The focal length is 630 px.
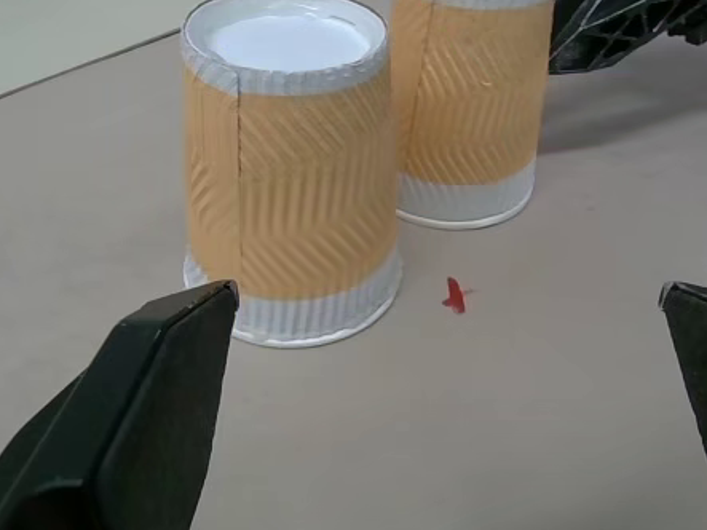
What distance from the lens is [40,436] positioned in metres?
0.065

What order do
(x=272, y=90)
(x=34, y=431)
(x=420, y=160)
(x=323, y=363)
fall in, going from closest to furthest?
(x=34, y=431), (x=272, y=90), (x=323, y=363), (x=420, y=160)

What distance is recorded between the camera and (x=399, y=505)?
0.538 feet

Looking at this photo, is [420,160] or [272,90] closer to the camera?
[272,90]

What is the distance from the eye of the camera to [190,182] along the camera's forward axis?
0.608 ft

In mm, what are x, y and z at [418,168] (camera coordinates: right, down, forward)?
(25, -37, 241)

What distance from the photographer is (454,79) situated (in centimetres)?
21.7

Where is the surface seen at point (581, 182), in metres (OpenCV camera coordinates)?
(0.101, -0.036, 0.273)

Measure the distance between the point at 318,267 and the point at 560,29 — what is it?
13.9cm

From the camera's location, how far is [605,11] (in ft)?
0.758

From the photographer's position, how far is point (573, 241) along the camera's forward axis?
24.6 cm

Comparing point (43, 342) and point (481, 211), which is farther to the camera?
point (481, 211)

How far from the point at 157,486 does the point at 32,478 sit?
14 mm

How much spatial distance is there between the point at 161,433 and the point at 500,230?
0.648ft

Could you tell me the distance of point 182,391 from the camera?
0.079m

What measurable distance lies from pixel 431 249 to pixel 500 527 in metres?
0.110

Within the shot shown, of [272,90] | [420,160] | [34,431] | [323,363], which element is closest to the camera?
[34,431]

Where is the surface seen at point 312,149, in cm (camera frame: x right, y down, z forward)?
(-1.1, -3.1, 17.3)

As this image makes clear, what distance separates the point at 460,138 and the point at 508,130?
1.8 centimetres

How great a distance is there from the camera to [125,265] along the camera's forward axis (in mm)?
229

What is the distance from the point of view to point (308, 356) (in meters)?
0.200

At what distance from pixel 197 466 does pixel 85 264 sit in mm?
165

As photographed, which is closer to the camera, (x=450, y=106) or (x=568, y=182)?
(x=450, y=106)
